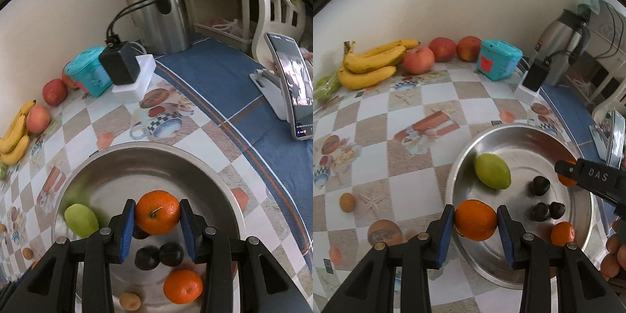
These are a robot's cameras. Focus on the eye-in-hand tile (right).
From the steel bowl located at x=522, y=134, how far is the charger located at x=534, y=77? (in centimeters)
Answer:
14 cm
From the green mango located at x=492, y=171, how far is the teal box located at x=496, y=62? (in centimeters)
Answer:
24 cm
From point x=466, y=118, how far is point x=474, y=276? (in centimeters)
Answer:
23 cm
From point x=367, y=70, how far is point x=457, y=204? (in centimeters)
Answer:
33 cm
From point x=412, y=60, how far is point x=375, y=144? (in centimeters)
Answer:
19 cm
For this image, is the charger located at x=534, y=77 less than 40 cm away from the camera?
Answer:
yes
